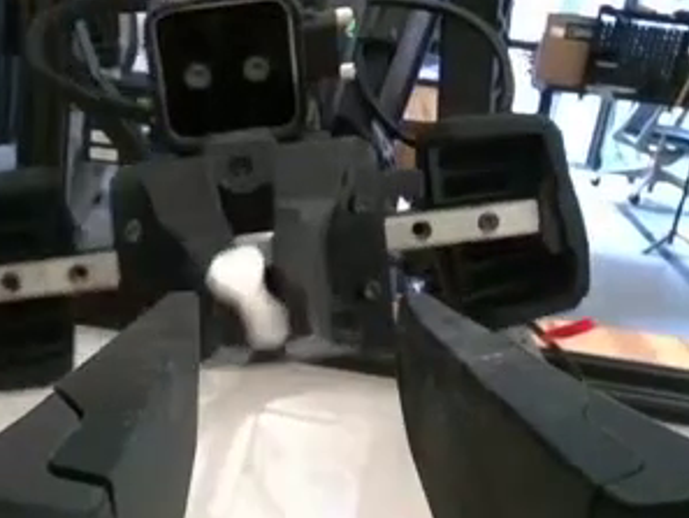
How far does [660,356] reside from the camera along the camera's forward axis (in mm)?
783

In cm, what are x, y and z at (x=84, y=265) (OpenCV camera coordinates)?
(-7.4, 0.2, 20.9)

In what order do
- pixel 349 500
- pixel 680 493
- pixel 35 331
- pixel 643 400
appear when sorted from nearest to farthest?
pixel 680 493 → pixel 35 331 → pixel 349 500 → pixel 643 400

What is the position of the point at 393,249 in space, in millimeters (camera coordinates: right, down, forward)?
(13, -3, 219)

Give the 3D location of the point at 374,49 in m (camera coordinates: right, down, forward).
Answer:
(0.014, -0.107, 0.385)

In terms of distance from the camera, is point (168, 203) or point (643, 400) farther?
point (643, 400)

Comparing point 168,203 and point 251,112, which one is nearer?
point 168,203

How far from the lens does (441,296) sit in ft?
0.795

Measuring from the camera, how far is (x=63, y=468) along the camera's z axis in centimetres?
6.0

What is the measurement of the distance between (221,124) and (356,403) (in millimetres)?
401

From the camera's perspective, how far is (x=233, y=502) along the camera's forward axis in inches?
18.36

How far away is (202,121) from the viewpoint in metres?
0.231

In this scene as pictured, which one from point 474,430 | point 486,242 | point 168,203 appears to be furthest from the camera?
point 486,242

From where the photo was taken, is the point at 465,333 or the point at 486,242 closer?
the point at 465,333

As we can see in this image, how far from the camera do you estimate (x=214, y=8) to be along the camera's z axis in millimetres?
215

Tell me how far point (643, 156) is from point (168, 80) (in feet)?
15.428

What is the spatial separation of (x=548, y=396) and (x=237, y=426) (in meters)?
0.486

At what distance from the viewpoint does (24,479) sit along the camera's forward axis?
5.8cm

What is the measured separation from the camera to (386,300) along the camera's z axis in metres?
0.209

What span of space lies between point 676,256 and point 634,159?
2.734 ft

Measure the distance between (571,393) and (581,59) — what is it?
4.015 metres

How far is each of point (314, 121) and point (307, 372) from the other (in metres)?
0.421

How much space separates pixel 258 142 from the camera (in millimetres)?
209
